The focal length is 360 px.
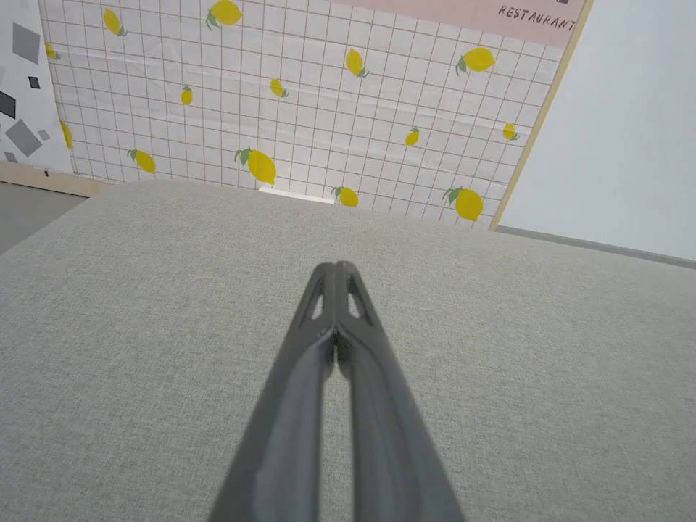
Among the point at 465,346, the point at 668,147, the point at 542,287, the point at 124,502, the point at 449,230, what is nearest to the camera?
the point at 124,502

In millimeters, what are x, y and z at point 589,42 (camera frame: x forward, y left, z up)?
(914, -626, 567)

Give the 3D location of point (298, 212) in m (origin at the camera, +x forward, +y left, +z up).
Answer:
(0.435, 0.062, 0.061)

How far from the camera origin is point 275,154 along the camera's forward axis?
92.5cm

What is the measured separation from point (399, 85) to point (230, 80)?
408mm

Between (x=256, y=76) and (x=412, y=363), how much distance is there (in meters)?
0.81

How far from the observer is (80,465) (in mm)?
174

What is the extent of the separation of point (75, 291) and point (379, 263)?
269 millimetres

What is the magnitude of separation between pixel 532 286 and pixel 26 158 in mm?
1303

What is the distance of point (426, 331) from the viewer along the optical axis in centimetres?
29.2

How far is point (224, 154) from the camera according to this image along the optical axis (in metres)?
0.93

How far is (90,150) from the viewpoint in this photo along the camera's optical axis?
3.015ft

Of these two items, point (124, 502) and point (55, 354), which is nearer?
point (124, 502)

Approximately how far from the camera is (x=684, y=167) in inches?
43.08

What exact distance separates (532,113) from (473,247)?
2.023ft

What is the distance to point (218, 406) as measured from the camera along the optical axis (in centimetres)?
21.2

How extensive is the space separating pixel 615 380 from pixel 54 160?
51.26 inches

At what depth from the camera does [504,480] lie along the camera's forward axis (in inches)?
8.31

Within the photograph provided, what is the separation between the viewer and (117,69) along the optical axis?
80.4 centimetres

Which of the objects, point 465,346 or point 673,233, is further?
point 673,233

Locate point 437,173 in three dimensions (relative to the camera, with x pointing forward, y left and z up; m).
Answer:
(0.949, -0.235, 0.234)

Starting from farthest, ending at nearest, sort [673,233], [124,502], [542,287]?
[673,233]
[542,287]
[124,502]

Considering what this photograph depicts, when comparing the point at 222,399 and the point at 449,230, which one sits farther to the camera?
the point at 449,230
